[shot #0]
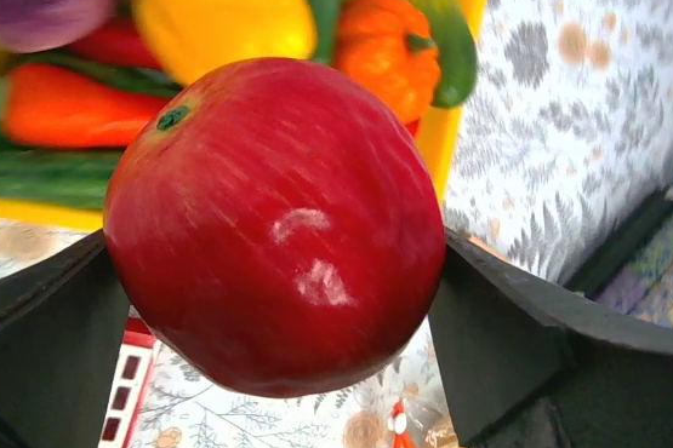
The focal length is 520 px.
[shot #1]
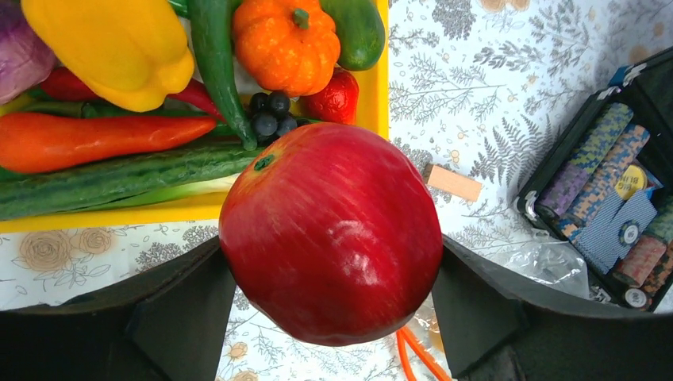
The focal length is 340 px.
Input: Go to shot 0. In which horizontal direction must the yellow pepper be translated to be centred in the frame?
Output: Right.
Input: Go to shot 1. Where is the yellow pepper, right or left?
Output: Left.
